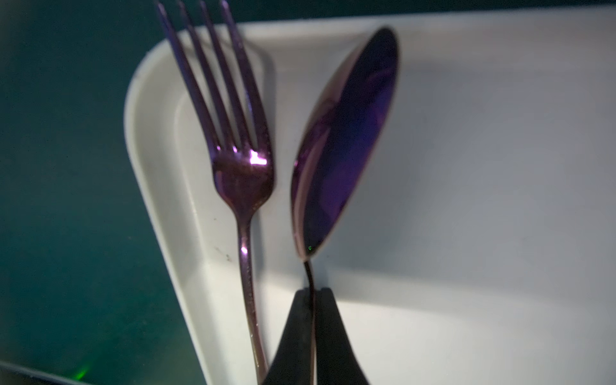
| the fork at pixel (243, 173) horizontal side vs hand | left |
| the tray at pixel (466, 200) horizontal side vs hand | right |
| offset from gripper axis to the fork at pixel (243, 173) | left by 2.7 cm, up by 5.8 cm |
